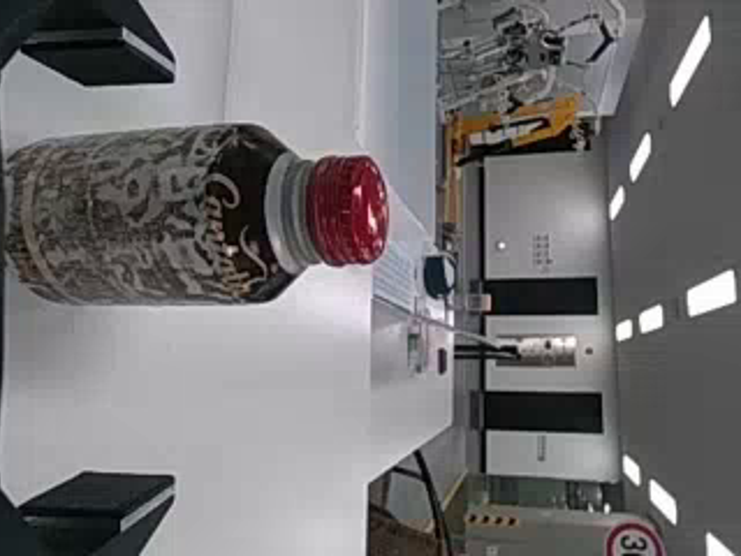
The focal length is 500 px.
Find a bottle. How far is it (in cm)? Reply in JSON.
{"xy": [156, 216], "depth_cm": 15.4}
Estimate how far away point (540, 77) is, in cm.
485.9
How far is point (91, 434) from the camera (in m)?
0.21
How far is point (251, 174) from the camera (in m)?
0.16
